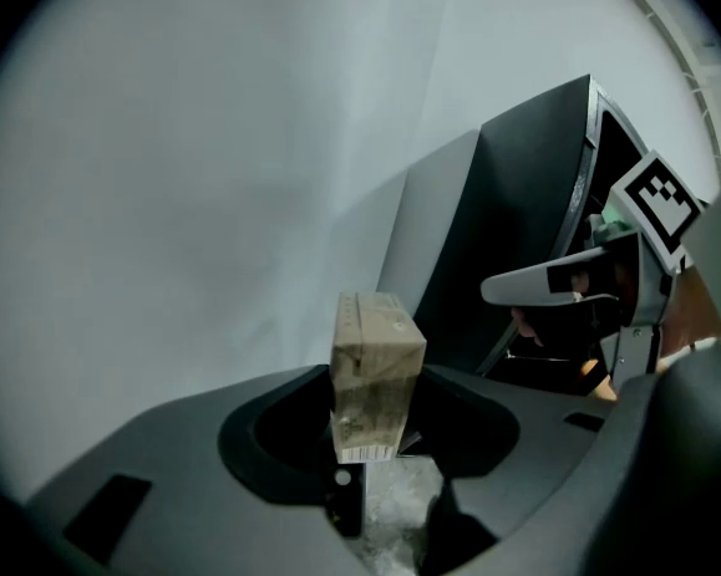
Which object has the greater depth, the small brown carton seen at [375, 377] or the dark fridge seen at [512, 233]? -> The dark fridge
Which object has the greater depth, the spot at [406, 154] or the spot at [452, 241]? -> The spot at [452, 241]
Which object has the greater depth, the spot at [329, 217] or the spot at [329, 340]? -> The spot at [329, 340]
